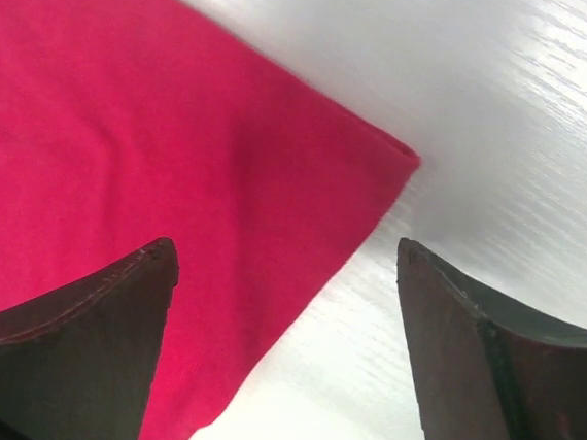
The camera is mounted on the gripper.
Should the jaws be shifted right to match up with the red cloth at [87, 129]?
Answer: Nope
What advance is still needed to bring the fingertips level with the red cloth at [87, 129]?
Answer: 6.0 cm
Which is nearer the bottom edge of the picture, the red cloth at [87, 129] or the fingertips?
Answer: The fingertips
